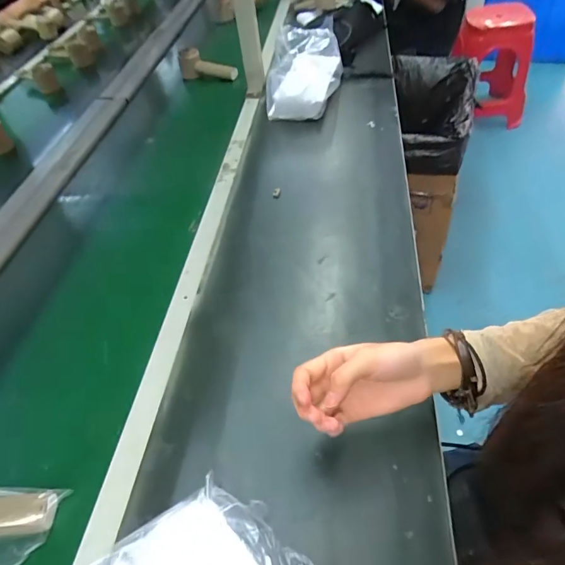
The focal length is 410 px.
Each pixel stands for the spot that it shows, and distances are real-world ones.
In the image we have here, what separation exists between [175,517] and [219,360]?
0.549 ft

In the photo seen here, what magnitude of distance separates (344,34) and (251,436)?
1041mm

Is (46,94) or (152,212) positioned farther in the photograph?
(46,94)

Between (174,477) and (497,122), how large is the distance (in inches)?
93.03

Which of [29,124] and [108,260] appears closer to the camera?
[108,260]

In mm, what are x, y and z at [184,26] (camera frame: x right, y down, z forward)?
(-345, -898, 1445)

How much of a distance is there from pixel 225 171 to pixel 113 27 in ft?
3.17

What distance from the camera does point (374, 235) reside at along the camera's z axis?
0.62 m

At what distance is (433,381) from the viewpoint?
378 mm

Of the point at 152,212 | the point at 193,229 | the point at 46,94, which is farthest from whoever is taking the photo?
the point at 46,94

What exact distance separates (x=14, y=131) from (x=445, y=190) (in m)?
1.18

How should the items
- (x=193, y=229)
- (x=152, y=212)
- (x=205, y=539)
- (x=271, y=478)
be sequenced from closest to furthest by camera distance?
(x=205, y=539), (x=271, y=478), (x=193, y=229), (x=152, y=212)

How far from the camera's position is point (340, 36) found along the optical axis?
1061mm

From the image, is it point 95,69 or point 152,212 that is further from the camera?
point 95,69

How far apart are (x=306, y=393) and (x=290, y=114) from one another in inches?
26.72

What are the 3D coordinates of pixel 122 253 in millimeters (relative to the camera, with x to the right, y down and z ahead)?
(-303, -56, 780)

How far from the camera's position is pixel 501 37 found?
1.85 m

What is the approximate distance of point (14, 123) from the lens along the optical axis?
1102mm

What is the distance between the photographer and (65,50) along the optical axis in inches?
41.57

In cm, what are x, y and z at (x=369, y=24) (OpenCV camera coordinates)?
(24.7, -73.7, 117.3)

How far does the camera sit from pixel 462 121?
1.05 metres

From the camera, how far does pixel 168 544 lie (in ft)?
1.22

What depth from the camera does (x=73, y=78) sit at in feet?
3.81
